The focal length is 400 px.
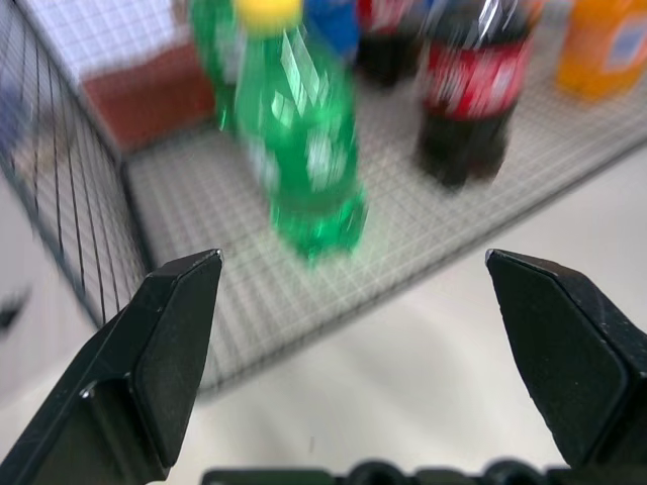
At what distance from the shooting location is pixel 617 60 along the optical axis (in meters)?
0.295

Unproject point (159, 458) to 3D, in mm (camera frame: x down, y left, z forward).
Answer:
(36, 28, 67)

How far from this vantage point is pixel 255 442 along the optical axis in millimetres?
195

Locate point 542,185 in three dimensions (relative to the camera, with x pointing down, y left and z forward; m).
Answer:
(-0.040, -0.153, 0.278)

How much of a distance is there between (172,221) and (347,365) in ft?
0.589

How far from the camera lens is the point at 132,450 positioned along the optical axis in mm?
64

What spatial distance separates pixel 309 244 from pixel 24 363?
0.624 ft

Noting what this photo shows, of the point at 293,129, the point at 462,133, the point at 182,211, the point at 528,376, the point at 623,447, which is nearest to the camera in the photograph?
the point at 623,447

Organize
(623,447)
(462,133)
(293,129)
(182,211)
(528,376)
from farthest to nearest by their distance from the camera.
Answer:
1. (182,211)
2. (462,133)
3. (293,129)
4. (528,376)
5. (623,447)

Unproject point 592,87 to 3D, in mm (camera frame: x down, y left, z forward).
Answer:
(-127, -219, 321)

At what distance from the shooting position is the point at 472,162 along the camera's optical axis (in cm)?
25.7

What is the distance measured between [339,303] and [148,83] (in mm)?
291

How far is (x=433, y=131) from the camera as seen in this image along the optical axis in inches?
10.11

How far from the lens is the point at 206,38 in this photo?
28.9cm

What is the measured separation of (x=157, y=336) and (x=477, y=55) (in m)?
0.213

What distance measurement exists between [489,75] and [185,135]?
0.917ft

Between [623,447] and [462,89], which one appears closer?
[623,447]

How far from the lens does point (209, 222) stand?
302 millimetres

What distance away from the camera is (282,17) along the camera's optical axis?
16.2 cm

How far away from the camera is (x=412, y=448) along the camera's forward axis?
184mm

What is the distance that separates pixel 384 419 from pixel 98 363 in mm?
163

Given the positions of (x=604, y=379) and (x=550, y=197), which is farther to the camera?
(x=550, y=197)
